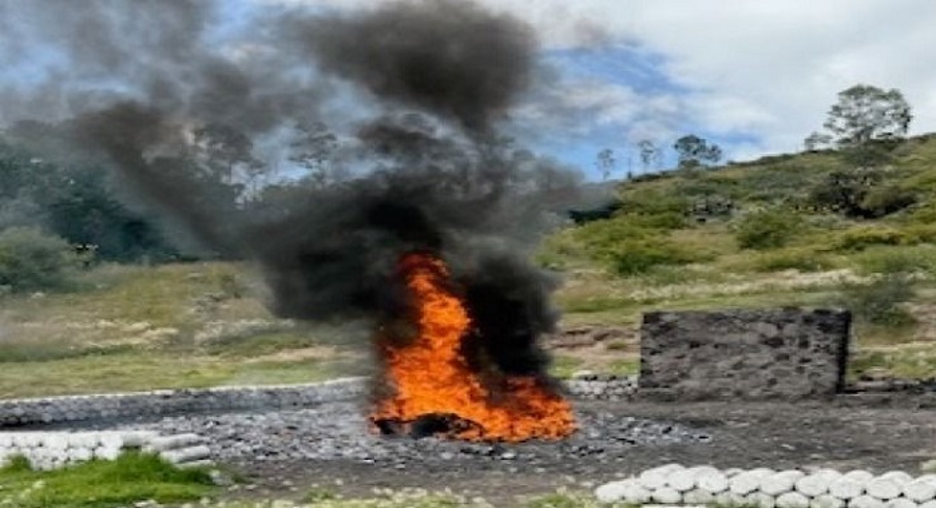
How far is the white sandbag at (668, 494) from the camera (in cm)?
1528.1
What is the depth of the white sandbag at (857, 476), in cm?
1464.5
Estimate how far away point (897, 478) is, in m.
14.367
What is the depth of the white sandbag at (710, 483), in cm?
1522.7
